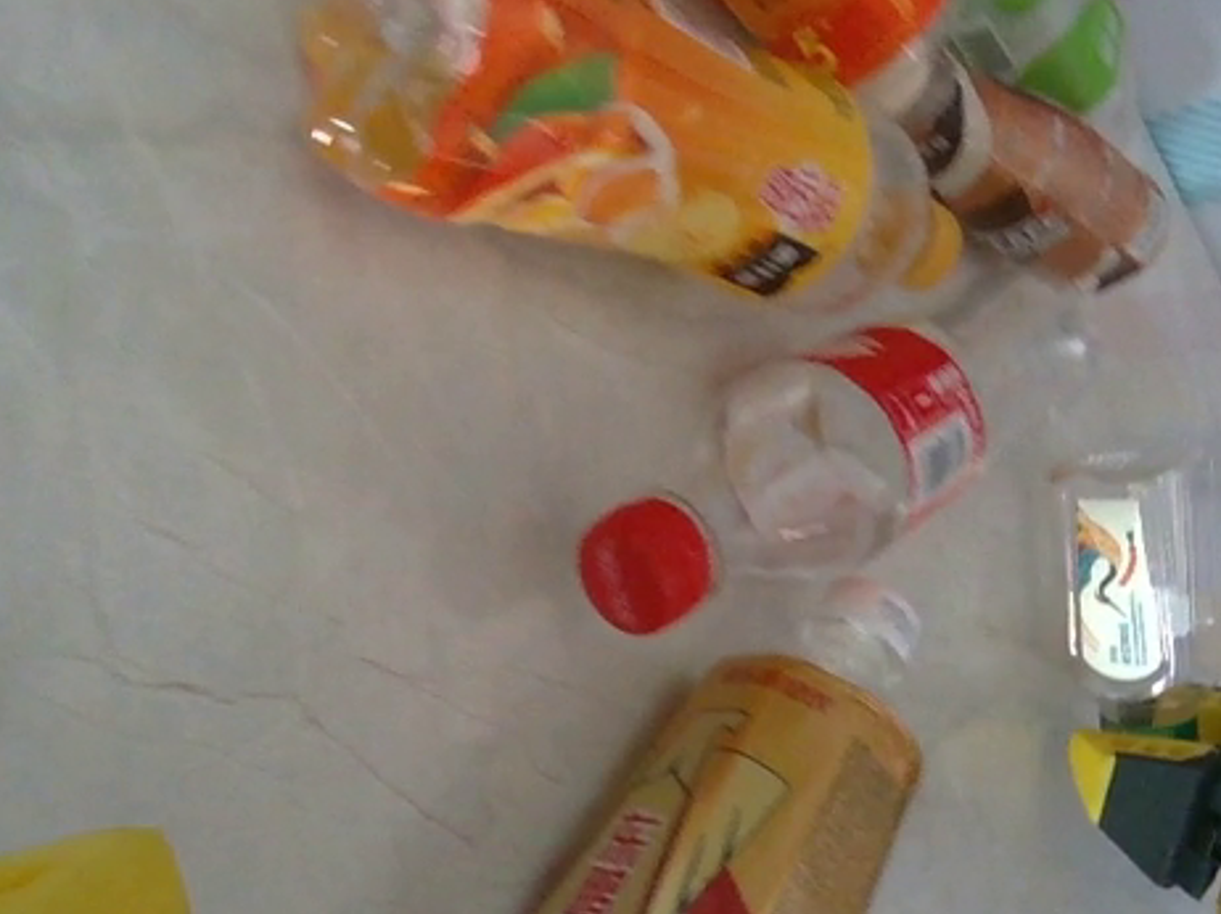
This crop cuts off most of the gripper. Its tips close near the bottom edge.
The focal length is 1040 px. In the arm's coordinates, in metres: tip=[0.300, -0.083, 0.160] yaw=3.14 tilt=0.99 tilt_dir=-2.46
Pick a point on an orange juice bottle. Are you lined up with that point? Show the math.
Orange juice bottle: pixel (606, 117)
Where the gripper would land if it went straight down: (93, 744)
Gap right in the image: about 0.064 m
Gap up in the image: about 0.119 m
Image right, in the arm's axes = (cos(yaw), sin(yaw)) = (cos(3.14), sin(3.14)) = (-1.000, 0.002)
Image up, in the arm's axes = (-sin(yaw), cos(yaw)) = (-0.002, -1.000)
Move = gap right * image right + gap up * image up = 0.064 * (-1.000, 0.002) + 0.119 * (-0.002, -1.000) = (-0.064, -0.119) m
Target = tip + move = (0.300, -0.083) + (-0.064, -0.119) = (0.236, -0.202) m
Distance to move = sqrt((-0.064)^2 + (-0.119)^2) = 0.135 m
Lined up (within 0.02 m)? 0.135 >= 0.02, so no
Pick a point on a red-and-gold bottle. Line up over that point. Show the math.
Red-and-gold bottle: pixel (685, 907)
Where the gripper would land if it went straight down: (93, 744)
Gap right in the image: about 0.102 m
Gap up in the image: about -0.042 m
Image right, in the arm's axes = (cos(yaw), sin(yaw)) = (cos(3.14), sin(3.14)) = (-1.000, 0.002)
Image up, in the arm's axes = (-sin(yaw), cos(yaw)) = (-0.002, -1.000)
Move = gap right * image right + gap up * image up = 0.102 * (-1.000, 0.002) + (-0.042) * (-0.002, -1.000) = (-0.102, 0.042) m
Target = tip + move = (0.300, -0.083) + (-0.102, 0.042) = (0.198, -0.041) m
Distance to move = sqrt((-0.102)^2 + 0.042^2) = 0.110 m
Lined up to begin with (within 0.02 m)? 0.110 >= 0.02, so no
